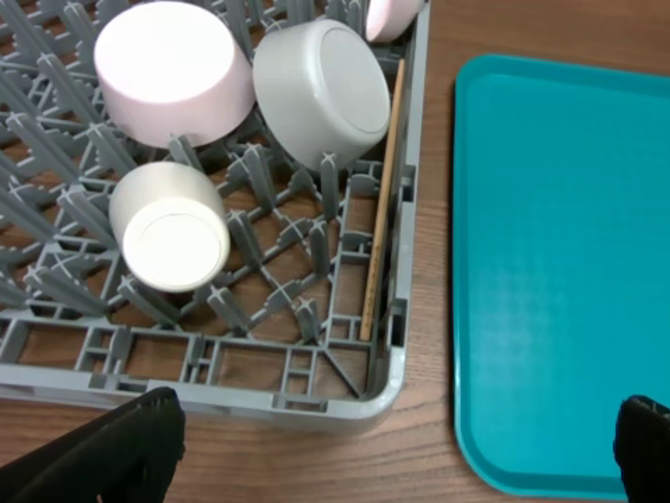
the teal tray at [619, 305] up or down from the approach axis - down
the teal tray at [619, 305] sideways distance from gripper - 190 mm right
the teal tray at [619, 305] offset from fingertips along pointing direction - 264 mm
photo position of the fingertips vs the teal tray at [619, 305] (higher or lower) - lower
